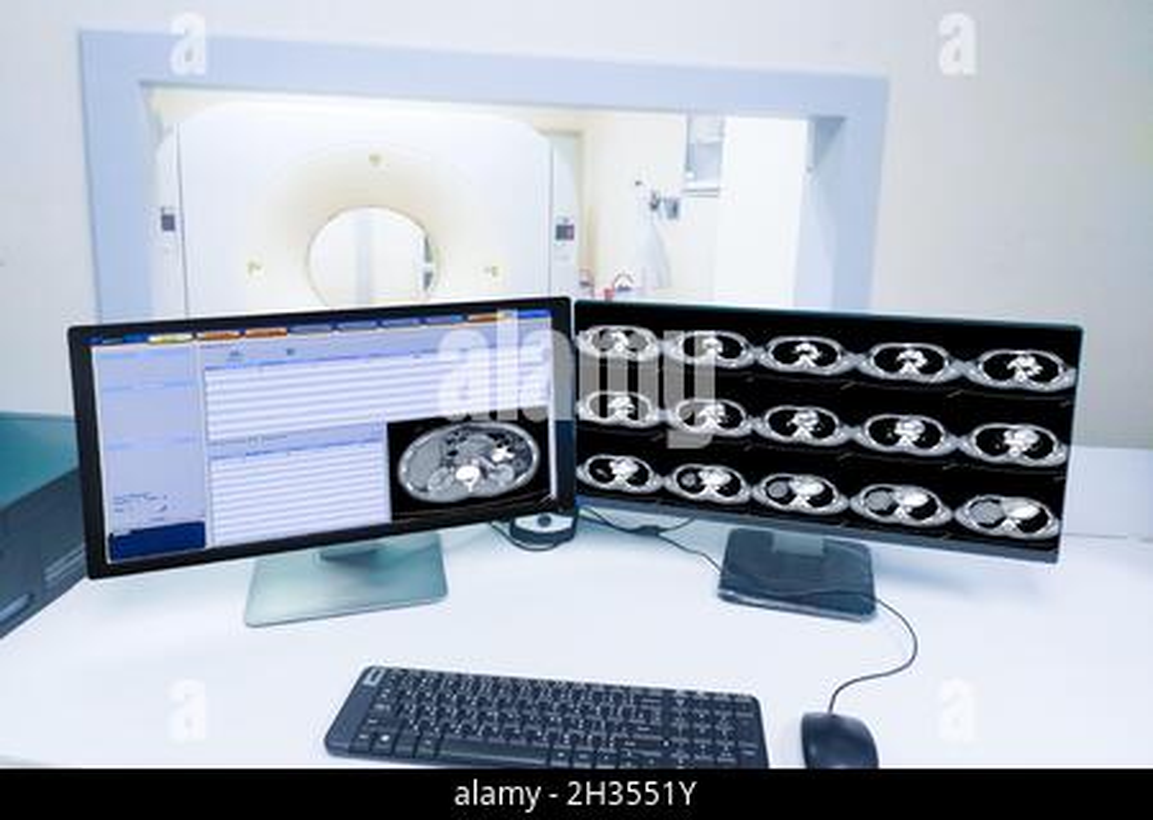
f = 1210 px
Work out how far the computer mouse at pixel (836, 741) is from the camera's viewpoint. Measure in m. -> 1.063
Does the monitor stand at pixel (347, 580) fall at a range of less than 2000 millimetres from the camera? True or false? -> true
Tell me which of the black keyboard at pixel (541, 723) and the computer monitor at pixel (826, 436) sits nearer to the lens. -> black keyboard
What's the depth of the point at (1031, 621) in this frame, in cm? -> 131.5
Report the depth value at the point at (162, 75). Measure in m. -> 1.411
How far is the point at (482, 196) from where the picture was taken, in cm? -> 160.7
